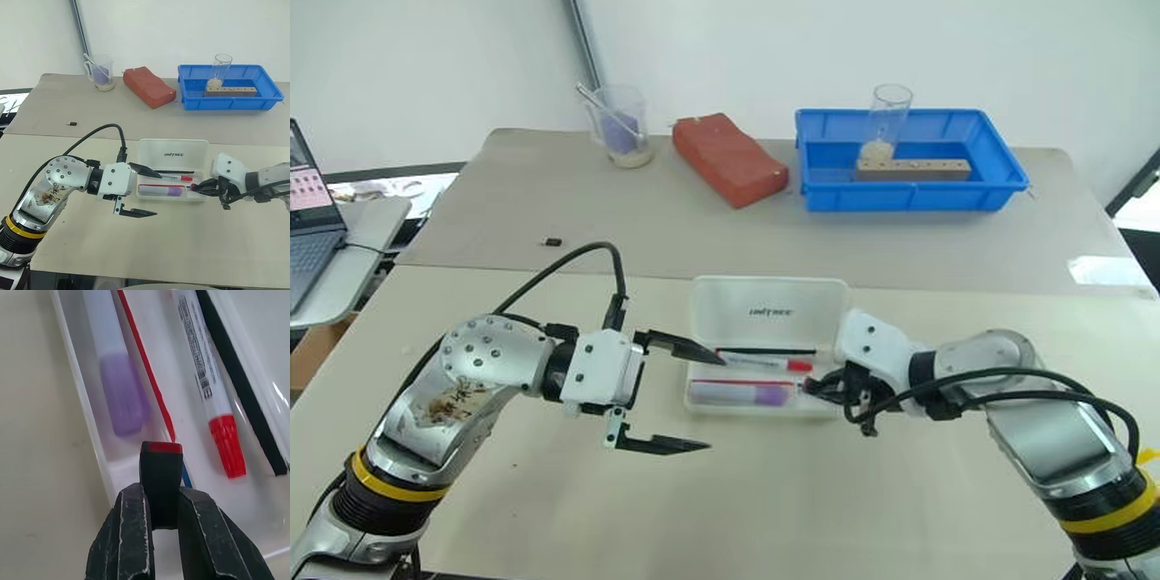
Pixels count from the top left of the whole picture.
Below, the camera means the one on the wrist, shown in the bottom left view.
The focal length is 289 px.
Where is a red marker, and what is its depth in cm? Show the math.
Pixel: (203, 357)
Edges: (199, 385), (221, 379)
Span in the image = √((221 − 199)² + (385 − 379)²) = 23 px
Actual span ≈ 1.2 cm
Distance from the camera = focal length × actual span ÷ span in the image = 289 × 1.2 ÷ 23 = 15.1 cm
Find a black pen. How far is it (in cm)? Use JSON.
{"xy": [239, 369], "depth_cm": 15.2}
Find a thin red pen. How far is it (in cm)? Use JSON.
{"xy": [145, 361], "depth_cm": 15.4}
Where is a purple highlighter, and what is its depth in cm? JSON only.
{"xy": [118, 383], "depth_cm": 13.8}
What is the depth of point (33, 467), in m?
0.144
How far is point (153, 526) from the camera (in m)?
0.094
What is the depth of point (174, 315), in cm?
17.0
